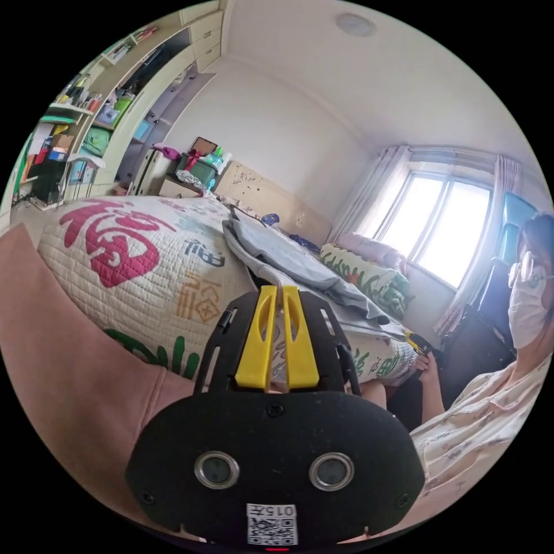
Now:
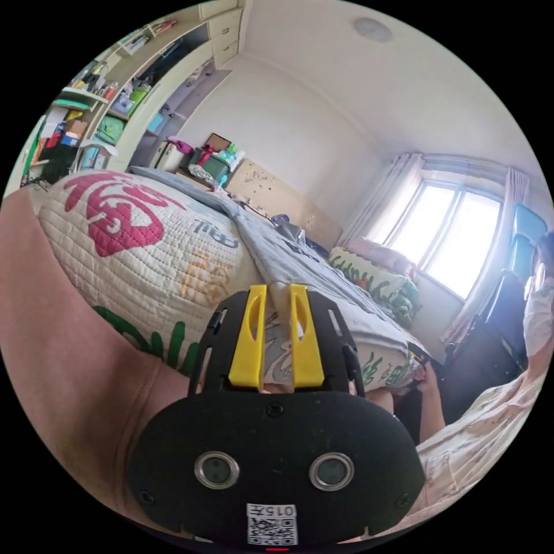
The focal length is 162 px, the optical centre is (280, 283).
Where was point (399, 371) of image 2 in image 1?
[389, 363]
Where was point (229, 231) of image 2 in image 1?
[216, 247]
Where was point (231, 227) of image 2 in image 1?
[219, 241]
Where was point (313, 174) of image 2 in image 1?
[300, 172]
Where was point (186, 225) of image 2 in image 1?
[177, 247]
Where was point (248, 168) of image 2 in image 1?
[235, 170]
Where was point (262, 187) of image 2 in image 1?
[250, 188]
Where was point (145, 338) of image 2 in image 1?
[151, 352]
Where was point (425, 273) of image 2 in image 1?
[415, 264]
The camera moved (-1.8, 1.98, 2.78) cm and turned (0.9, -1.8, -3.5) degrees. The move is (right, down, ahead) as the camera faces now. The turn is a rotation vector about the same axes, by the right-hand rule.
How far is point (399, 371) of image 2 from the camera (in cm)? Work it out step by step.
In image 1: (389, 363)
Lens distortion: too large to triangulate
Depth by eye ~ 38.4 cm
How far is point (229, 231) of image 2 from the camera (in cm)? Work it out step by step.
In image 1: (216, 247)
Lens distortion: small
Without the rotation = (216, 247) rotated by (-0.9, 1.8, 3.5) degrees = (224, 246)
Disparity in y = 246 - 231 = 15 px
Pixels from centre = 246 - 283 = -37 px
Depth = (focal length * move down - pixels from centre * move ahead) / disparity = (162 * 1.98 - (-37) * 2.78) / 15 = (320.76 - (-102.86)) / 15 = 423.62 / 15 = 28.2 cm
